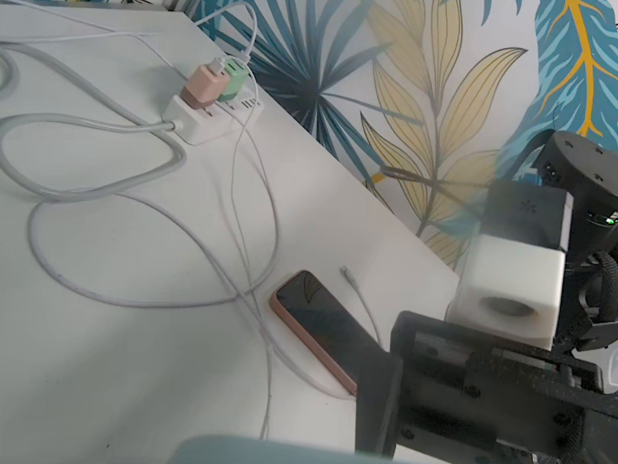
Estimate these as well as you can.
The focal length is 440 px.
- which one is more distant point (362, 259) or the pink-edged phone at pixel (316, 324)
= point (362, 259)
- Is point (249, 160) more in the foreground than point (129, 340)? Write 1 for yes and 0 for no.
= 0
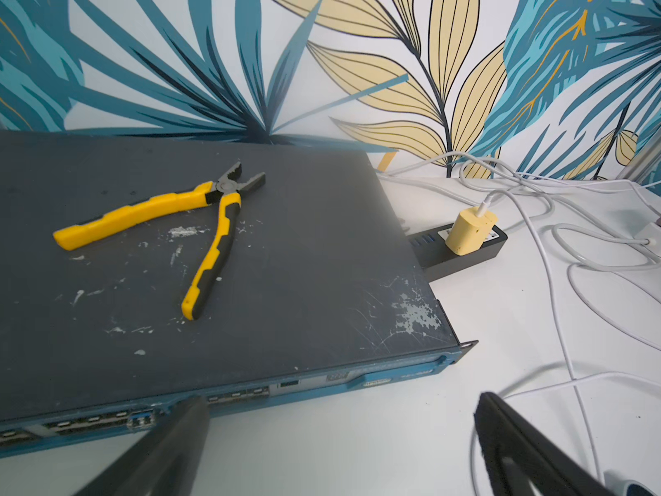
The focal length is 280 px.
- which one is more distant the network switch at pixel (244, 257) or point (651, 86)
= point (651, 86)
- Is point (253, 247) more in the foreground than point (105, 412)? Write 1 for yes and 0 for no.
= 0
